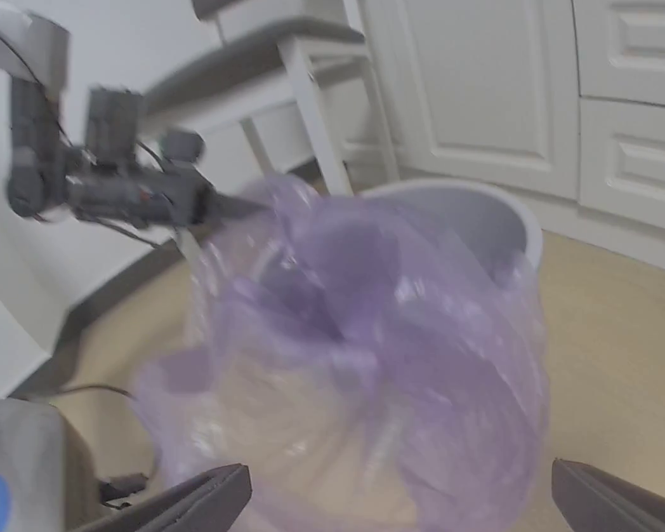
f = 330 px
Q: Give me the depth of pixel (632, 373).
A: About 27.9 cm.
Q: How far is pixel (245, 102) from where the picture was taken?
A: Depth: 42.3 cm.
Q: Next, the distance between pixel (554, 328) and pixel (466, 139).
A: Close to 42.7 cm.
Q: Compare pixel (130, 108) with pixel (466, 139): which one is closer to the camera?
A: pixel (130, 108)
